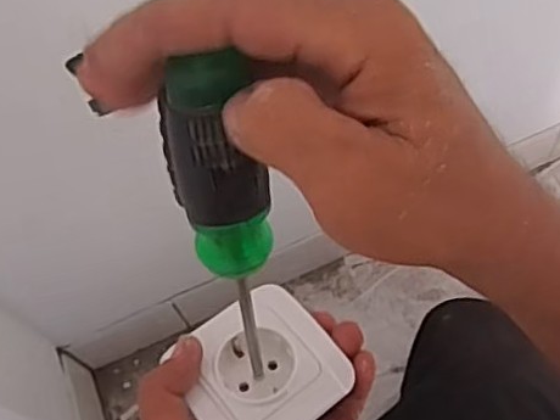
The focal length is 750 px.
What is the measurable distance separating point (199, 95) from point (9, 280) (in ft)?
1.87

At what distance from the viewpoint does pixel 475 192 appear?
0.21m

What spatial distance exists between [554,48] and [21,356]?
644 mm

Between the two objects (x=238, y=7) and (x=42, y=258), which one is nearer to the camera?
(x=238, y=7)

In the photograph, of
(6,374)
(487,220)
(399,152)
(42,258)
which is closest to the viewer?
(399,152)

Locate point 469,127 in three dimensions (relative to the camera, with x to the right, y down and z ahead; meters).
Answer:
(0.053, -0.023, 0.207)

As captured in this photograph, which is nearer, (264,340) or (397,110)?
(397,110)

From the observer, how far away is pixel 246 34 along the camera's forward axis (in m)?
0.21

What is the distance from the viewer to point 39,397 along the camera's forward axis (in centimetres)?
71.3

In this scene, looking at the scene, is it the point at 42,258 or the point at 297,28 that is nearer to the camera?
the point at 297,28

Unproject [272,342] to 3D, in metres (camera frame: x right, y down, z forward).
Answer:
(-0.004, 0.072, 0.409)

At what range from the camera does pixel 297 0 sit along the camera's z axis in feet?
0.69

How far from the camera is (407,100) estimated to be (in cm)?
20.2

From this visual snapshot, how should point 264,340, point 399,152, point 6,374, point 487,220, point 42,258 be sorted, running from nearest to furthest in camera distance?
point 399,152, point 487,220, point 264,340, point 6,374, point 42,258

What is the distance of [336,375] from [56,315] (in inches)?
18.60

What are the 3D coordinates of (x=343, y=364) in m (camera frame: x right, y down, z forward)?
(0.034, 0.082, 0.395)

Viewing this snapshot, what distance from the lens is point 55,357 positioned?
0.78m

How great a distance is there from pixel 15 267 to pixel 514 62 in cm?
57.2

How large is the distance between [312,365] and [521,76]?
0.58 metres

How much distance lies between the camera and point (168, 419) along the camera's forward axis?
366mm

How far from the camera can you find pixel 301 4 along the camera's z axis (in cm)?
20.9

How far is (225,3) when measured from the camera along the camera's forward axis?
0.21 m
